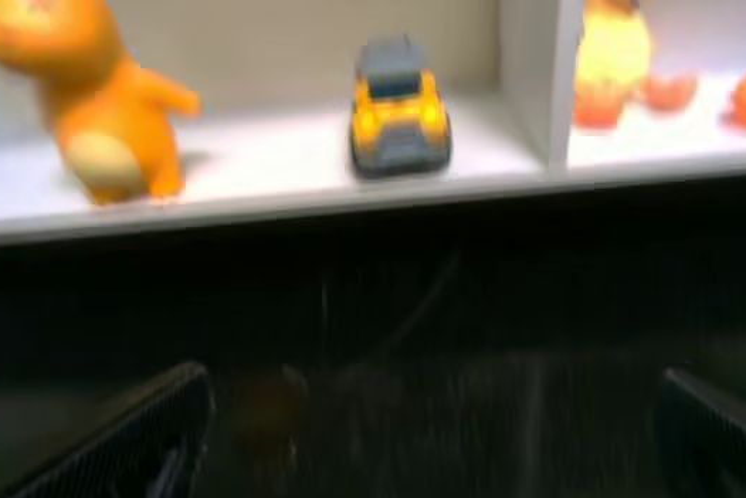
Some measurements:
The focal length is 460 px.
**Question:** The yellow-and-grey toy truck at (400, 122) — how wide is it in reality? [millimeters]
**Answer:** Roughly 55 millimeters

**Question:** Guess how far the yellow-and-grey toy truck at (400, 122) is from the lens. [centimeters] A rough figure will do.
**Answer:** Roughly 27 centimeters

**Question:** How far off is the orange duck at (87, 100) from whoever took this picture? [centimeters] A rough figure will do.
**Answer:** Roughly 27 centimeters

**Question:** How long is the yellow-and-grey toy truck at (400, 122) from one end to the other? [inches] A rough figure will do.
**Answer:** Roughly 3 inches

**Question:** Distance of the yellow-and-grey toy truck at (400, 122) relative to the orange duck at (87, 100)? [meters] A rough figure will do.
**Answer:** Roughly 0.18 meters

